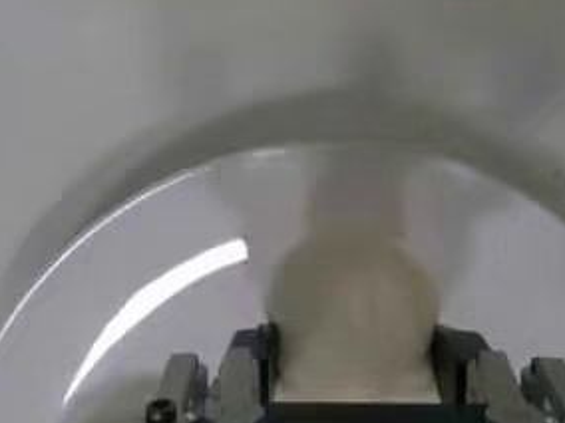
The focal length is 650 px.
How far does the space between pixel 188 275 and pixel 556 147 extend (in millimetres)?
175

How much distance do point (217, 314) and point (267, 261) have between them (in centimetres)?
3.2

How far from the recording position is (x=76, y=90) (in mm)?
289

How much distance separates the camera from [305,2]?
0.29 metres

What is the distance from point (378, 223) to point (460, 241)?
0.121 feet

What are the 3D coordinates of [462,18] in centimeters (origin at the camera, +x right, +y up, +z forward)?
(8.1, 8.7, 28.6)

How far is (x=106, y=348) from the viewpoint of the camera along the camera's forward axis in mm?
285

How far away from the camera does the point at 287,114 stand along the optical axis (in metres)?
0.29

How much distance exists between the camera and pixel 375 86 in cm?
28.8

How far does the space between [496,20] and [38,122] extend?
20.8cm

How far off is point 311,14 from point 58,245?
5.94 inches

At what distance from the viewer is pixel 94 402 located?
0.29 meters

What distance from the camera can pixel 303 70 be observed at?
0.29 m

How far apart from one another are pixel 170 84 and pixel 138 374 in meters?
0.13

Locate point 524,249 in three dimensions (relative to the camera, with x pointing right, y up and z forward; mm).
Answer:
(105, -16, 278)

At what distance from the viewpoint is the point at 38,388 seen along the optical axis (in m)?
0.28

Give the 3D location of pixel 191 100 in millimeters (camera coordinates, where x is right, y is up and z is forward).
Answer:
(-40, 49, 289)

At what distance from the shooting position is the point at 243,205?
27.5cm
